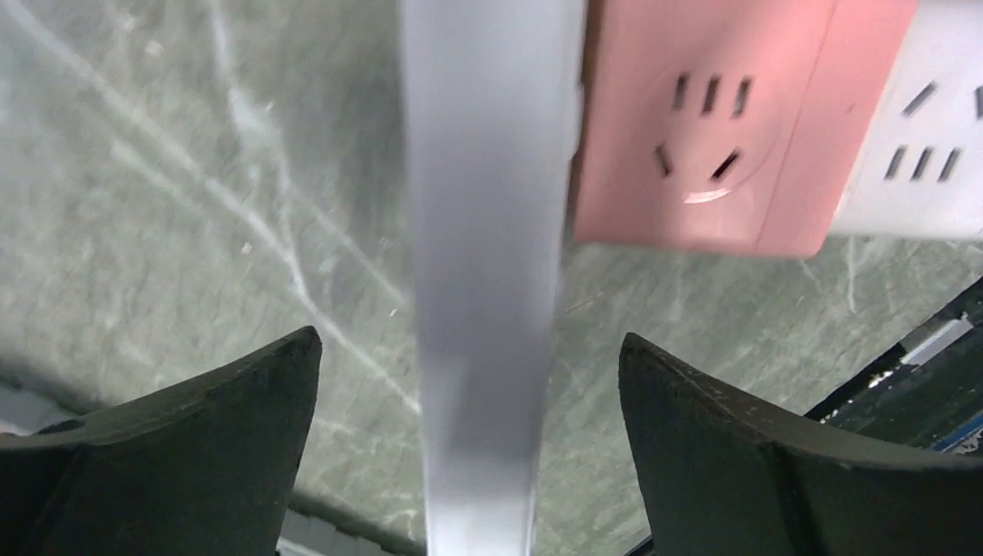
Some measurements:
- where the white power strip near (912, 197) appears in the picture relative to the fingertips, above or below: above
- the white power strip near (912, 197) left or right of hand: right
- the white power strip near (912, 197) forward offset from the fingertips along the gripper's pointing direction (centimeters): 1.3
